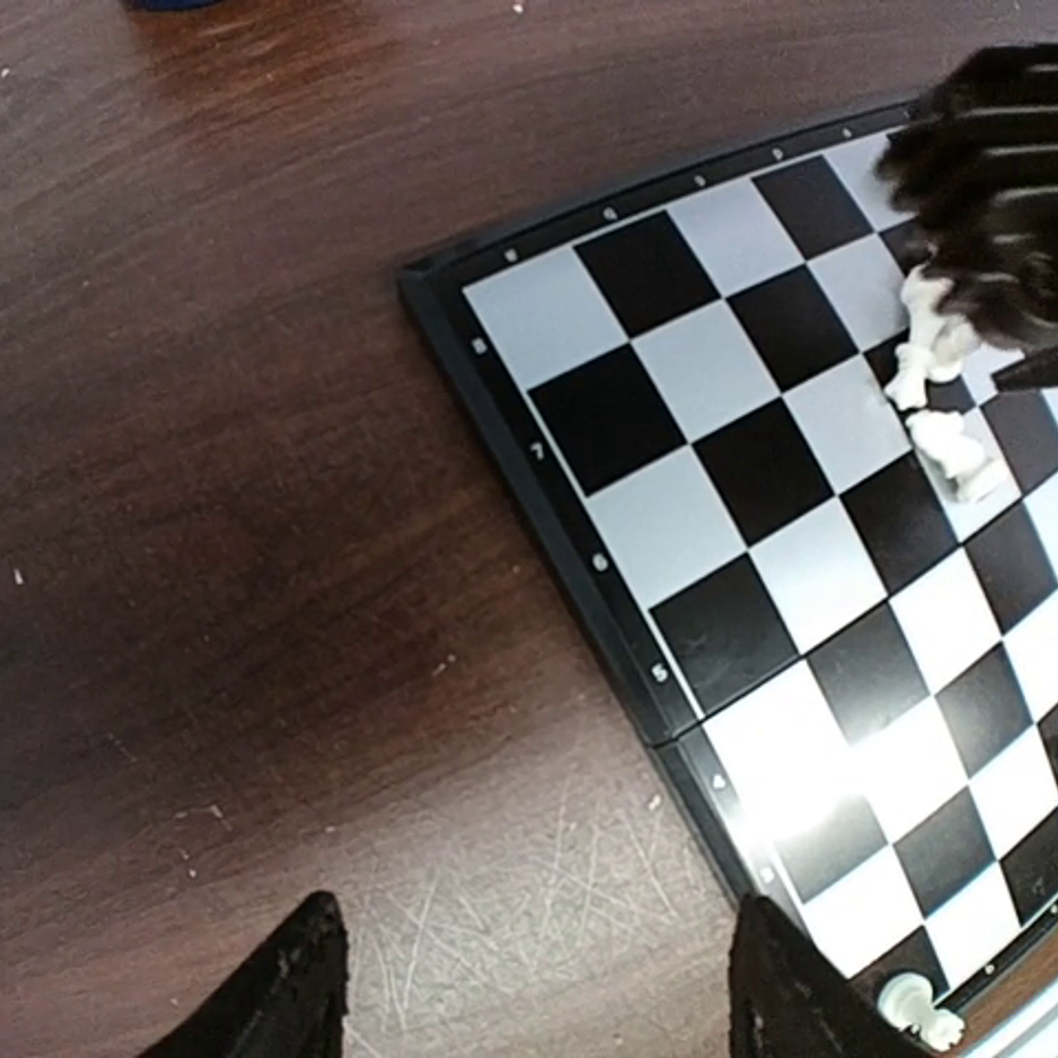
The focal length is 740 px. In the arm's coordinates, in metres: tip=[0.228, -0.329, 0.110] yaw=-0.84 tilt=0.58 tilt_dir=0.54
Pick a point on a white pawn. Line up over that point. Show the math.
White pawn: pixel (907, 997)
Spot straight below the gripper: (497, 799)
Error right in the picture ≈ 0.118 m
Error up in the picture ≈ -0.067 m
Picture right, in the arm's axes = (cos(yaw), sin(yaw)) = (cos(-0.84), sin(-0.84)) = (0.667, -0.745)
Picture up, in the arm's axes = (-sin(yaw), cos(yaw)) = (0.745, 0.667)
Move = error right × picture right + error up × picture up = 0.118 × (0.667, -0.745) + (-0.067) × (0.745, 0.667) = (0.029, -0.133) m
Goal = tip + move = (0.228, -0.329) + (0.029, -0.133) = (0.257, -0.462) m
Length of the move = √(0.029² + (-0.133)²) = 0.136 m
Lined up already (within 0.02 m)? 0.136 ≥ 0.02, so no
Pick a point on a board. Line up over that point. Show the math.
Board: pixel (858, 662)
Spot straight below the gripper: (497, 799)
Error right in the picture ≈ 0.097 m
Error up in the picture ≈ 0.035 m
Picture right, in the arm's axes = (cos(yaw), sin(yaw)) = (cos(-0.84), sin(-0.84)) = (0.667, -0.745)
Picture up, in the arm's axes = (-sin(yaw), cos(yaw)) = (0.745, 0.667)
Move = error right × picture right + error up × picture up = 0.097 × (0.667, -0.745) + 0.035 × (0.745, 0.667) = (0.091, -0.049) m
Goal = tip + move = (0.228, -0.329) + (0.091, -0.049) = (0.319, -0.378) m
Length of the move = √(0.091² + (-0.049)²) = 0.103 m
Lined up already (within 0.02 m)? 0.103 ≥ 0.02, so no
